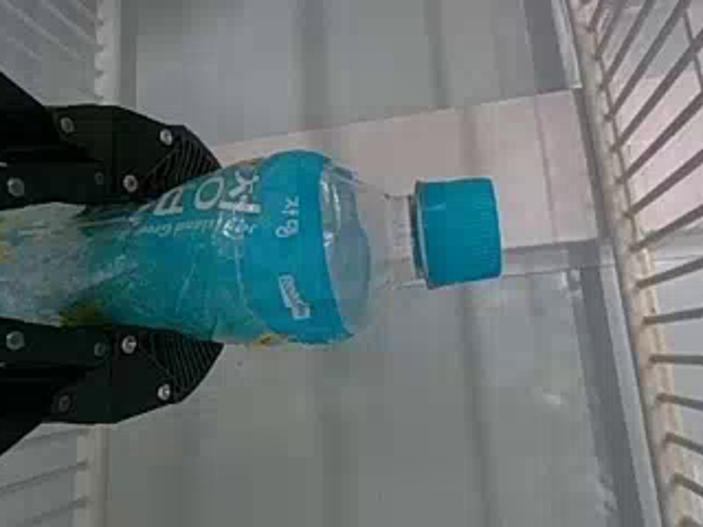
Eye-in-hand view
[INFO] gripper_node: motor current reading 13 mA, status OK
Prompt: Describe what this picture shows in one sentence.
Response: A black gripper holds a clear plastic bottle with a turquoise label and cap above a pale surface, with light-coloured wire racks on either side.

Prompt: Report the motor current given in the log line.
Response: The motor current is 13 mA.

Prompt: As seen in the photo, which lies farther from the camera: the spot at pixel (653, 110) or the spot at pixel (192, 306)?
Response: The spot at pixel (653, 110).

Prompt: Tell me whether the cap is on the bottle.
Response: Yes, it's on.

Prompt: closer to camera: the spot at pixel (649, 284) or the blue bottle at (264, 253)?
Response: The blue bottle at (264, 253).

Prompt: Range to the spot at pixel (627, 150)?
Response: 9.1 in.

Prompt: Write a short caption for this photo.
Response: Gripper holding a turquoise-labelled bottle

Prompt: I want to know how far the spot at pixel (530, 187) is from the camera.
Response: 10.0 in.

